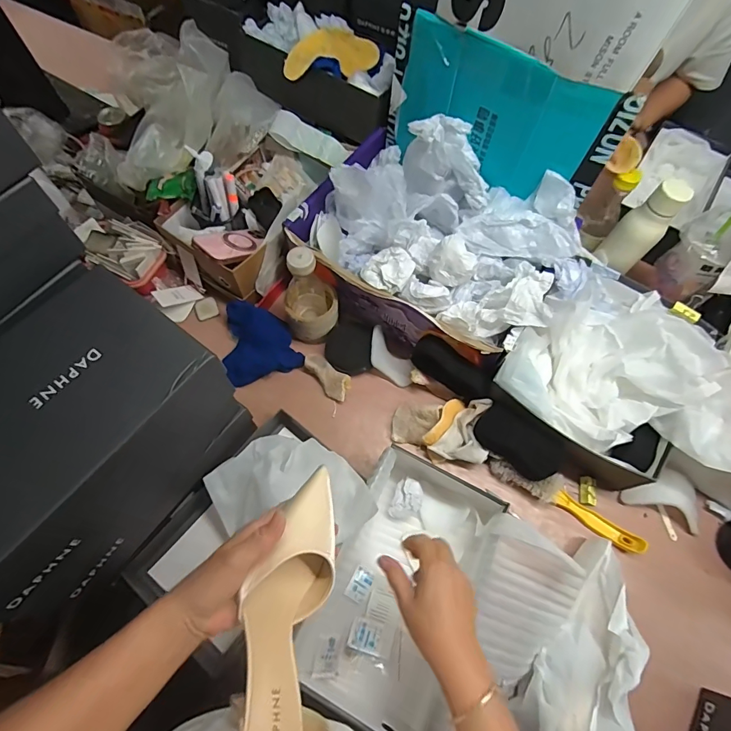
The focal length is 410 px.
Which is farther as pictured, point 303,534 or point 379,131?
point 379,131

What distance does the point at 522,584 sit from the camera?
0.504 meters

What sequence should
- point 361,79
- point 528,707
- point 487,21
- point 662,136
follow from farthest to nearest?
point 662,136 → point 361,79 → point 487,21 → point 528,707

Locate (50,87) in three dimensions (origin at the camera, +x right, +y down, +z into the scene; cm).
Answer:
(-65.2, -57.6, 85.2)

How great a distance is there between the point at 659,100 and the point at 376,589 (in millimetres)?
1263

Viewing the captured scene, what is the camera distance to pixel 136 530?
51.6cm

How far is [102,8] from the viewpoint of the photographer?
1647mm

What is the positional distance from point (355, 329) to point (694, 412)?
54.8cm

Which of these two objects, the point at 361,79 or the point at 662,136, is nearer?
the point at 361,79

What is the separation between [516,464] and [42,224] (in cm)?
66.1

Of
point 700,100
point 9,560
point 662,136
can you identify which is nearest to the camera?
point 9,560

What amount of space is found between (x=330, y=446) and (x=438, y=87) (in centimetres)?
58.8

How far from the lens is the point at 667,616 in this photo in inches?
22.97

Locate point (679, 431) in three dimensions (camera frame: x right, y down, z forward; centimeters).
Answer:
(43.9, 9.2, 57.5)

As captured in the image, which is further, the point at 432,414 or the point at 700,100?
the point at 700,100

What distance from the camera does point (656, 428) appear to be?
0.609m

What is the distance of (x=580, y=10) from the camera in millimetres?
474

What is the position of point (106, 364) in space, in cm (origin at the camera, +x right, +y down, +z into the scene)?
(-25.8, -0.1, 40.9)

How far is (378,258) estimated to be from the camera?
0.635 metres

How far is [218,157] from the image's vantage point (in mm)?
762

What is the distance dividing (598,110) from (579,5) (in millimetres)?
118

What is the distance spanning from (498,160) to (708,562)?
68.6 cm

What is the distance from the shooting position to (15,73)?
825 mm
